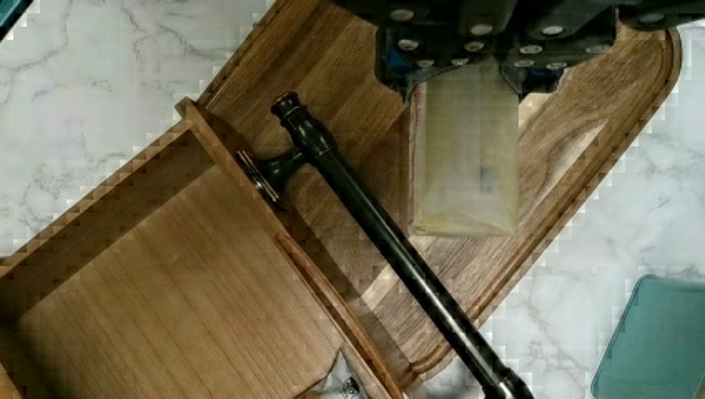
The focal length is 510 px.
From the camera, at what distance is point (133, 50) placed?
1.593 feet

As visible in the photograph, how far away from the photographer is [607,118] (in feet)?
1.40

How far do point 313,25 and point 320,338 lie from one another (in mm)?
272

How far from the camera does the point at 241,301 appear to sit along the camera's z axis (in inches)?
17.15

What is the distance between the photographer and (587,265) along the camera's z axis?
1.382ft

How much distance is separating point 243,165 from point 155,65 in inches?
7.50

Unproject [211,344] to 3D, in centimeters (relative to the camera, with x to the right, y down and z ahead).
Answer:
(-12.6, 12.8, 43.6)

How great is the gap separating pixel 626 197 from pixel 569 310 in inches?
4.09

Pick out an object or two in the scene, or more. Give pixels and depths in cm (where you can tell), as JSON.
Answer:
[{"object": "board", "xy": [582, 157], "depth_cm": 42.5}, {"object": "pale wrapped butter stick", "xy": [463, 153]}]

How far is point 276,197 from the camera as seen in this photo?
366mm

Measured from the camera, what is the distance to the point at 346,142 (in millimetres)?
447

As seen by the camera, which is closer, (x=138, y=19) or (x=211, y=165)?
(x=211, y=165)

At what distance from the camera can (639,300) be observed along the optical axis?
40.6 cm

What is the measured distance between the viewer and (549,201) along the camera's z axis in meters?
0.42

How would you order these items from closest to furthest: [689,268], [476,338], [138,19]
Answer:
[476,338] → [689,268] → [138,19]

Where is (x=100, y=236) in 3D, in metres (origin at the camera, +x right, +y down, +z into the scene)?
(-0.217, 0.036, 0.430)

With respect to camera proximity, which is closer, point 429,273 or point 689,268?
point 429,273

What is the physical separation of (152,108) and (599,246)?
0.41 metres
